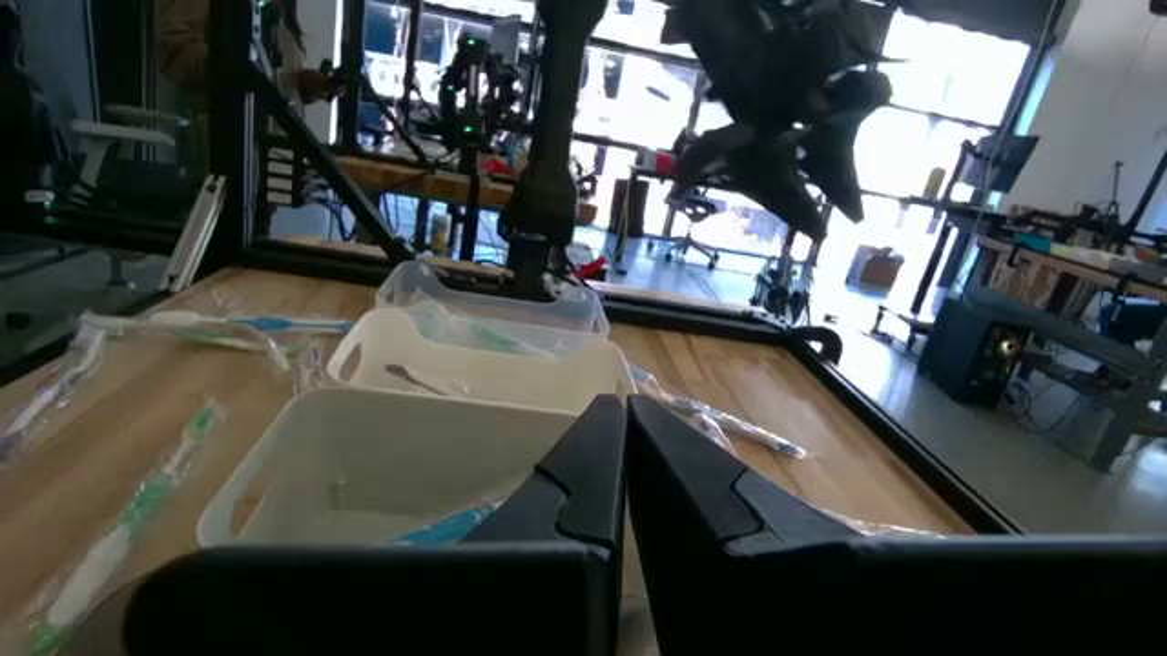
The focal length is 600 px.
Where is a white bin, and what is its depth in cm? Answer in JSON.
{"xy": [549, 383], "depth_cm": 48.4}
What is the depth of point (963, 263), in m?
3.827
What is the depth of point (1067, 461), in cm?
272.0
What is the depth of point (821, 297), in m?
4.192
